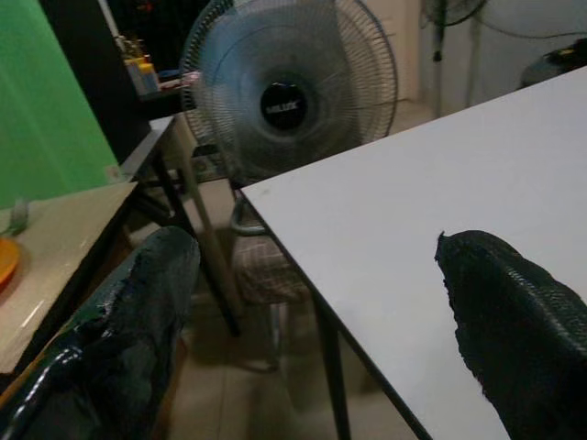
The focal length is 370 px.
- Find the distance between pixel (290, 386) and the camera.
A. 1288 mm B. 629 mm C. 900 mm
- C.
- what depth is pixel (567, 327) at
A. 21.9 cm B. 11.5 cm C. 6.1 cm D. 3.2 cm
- C.
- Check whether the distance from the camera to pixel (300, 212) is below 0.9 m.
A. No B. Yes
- B.
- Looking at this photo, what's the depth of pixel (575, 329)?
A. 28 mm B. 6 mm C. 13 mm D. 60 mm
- D.
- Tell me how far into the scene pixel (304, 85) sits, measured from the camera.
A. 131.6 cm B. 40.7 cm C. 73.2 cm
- C.
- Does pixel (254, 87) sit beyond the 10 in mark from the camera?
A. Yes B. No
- A.
